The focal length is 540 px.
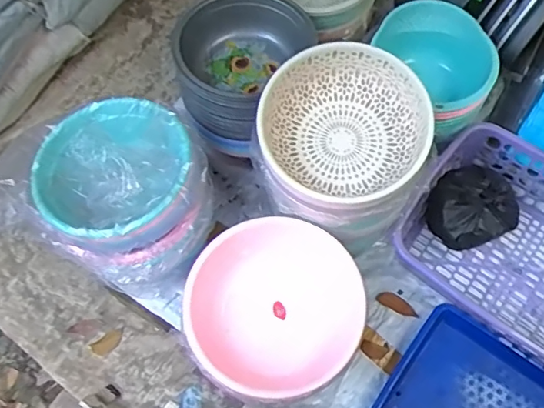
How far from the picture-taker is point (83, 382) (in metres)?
1.327

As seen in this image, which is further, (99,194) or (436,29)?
(436,29)

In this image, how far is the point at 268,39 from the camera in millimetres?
990

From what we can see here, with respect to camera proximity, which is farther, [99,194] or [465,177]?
[465,177]

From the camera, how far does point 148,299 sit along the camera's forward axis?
0.981 m

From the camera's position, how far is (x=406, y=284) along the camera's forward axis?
1.001 m

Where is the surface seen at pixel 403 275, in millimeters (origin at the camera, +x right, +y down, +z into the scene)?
(247, 134, 1011)

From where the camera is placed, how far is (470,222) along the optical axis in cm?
93.4

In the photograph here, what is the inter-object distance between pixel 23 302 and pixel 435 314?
1012mm

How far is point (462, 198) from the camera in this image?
3.102 feet

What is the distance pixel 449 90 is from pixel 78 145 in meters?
0.677

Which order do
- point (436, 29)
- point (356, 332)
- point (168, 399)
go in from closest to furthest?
1. point (356, 332)
2. point (436, 29)
3. point (168, 399)

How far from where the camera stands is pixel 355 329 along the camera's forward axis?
0.803m

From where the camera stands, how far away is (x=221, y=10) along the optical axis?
93.6 cm

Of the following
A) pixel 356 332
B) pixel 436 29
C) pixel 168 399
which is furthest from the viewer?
pixel 168 399

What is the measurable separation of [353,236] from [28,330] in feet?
2.999

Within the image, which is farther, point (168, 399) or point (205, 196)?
point (168, 399)

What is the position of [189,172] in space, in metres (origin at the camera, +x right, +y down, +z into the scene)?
(-0.122, -0.047, 0.808)

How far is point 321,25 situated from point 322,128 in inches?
9.53

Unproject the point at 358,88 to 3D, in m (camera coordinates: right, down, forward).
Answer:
(0.141, -0.186, 0.874)

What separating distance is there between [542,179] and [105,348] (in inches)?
41.61

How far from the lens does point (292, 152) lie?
0.850 m

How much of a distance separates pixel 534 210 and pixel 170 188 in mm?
713
